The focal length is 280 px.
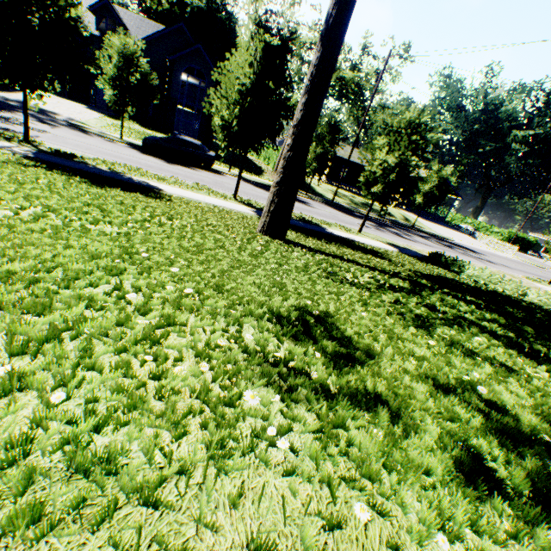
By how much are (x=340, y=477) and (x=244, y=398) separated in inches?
25.2

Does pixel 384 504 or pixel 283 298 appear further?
pixel 283 298

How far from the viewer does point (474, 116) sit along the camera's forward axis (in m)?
75.1

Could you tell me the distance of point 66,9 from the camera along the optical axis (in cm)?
855

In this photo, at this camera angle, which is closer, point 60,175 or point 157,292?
point 157,292

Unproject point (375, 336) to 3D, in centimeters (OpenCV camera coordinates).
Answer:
(106, 64, 292)

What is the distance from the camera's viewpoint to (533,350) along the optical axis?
3982mm

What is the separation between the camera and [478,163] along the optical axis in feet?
261

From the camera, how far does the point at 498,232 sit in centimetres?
5444

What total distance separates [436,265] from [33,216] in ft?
48.3

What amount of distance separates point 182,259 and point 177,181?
10.5 m

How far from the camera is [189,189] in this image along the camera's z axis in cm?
1180

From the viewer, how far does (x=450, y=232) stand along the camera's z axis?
37.2 meters

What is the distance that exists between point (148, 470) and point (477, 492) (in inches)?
66.3

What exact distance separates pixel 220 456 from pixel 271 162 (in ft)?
121

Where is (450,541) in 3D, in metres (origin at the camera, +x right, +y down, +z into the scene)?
(0.77, 1.18, 1.22)

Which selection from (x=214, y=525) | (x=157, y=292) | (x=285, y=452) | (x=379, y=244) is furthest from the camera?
(x=379, y=244)

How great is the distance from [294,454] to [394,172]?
13.8 metres

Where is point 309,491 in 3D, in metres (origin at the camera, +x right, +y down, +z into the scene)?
(0.16, 1.01, 1.29)

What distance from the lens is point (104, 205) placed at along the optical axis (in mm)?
5625

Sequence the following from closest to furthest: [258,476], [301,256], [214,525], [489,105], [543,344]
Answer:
[214,525] < [258,476] < [543,344] < [301,256] < [489,105]

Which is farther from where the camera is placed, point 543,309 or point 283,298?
point 543,309

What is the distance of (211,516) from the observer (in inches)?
43.3
